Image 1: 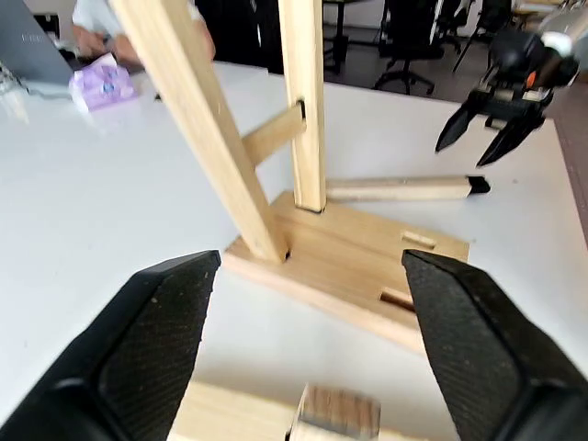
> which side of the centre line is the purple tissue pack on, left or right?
left
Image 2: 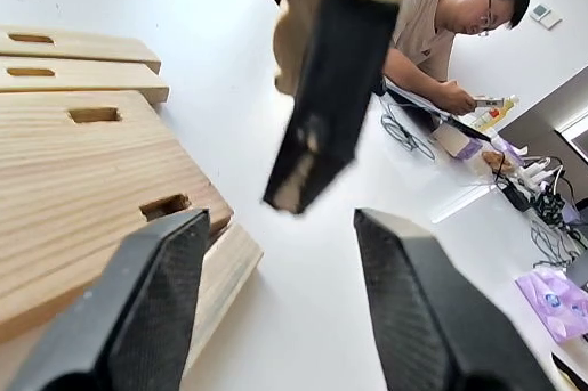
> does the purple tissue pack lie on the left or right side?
right
